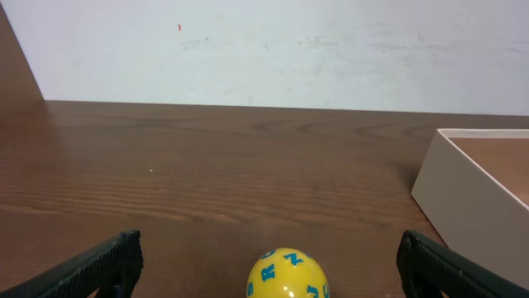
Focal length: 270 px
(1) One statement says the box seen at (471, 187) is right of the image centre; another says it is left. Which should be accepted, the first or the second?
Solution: the first
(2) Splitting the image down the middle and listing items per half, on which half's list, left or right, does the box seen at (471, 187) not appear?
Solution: left
